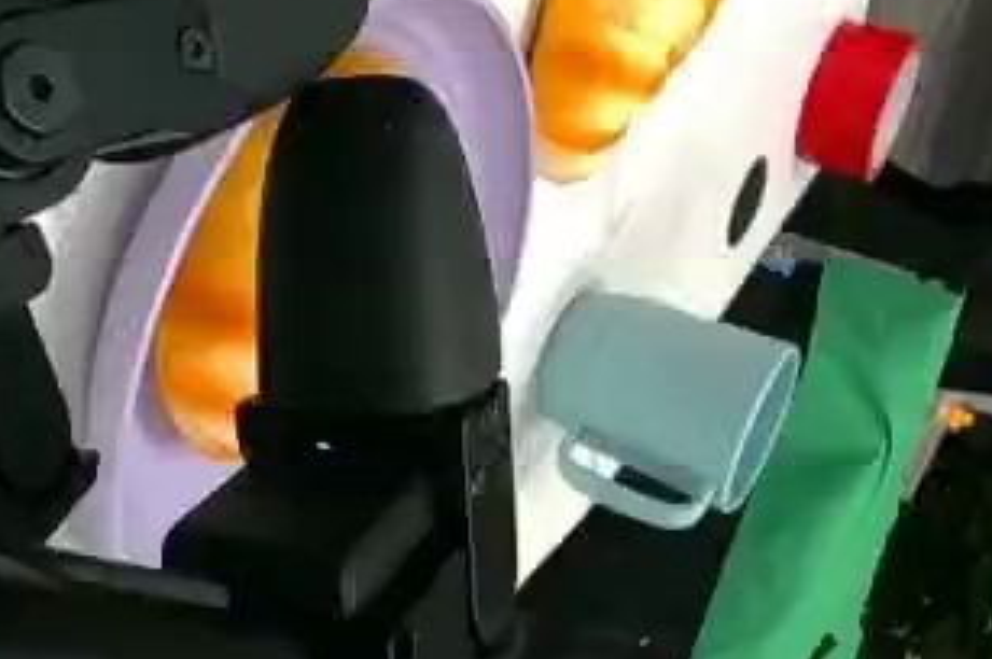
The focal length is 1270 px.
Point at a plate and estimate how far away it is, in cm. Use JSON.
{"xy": [489, 72], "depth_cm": 37.2}
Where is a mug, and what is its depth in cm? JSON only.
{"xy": [670, 398], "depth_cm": 52.4}
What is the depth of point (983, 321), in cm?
135.4
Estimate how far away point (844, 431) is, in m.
1.05
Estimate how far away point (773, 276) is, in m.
1.14
